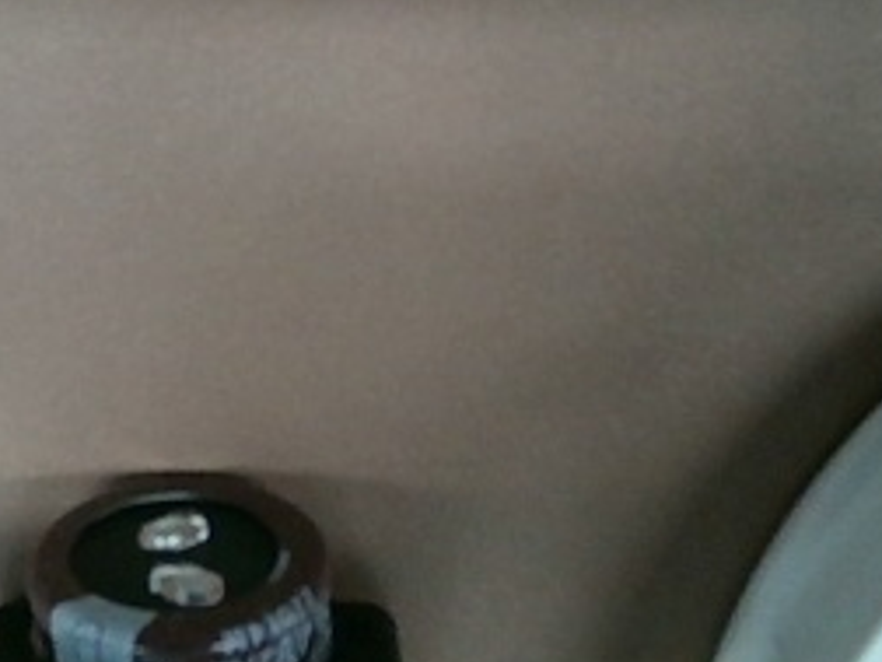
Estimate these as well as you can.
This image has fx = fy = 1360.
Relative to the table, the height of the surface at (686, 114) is 0.0 cm.
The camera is 13.3 cm above the table.
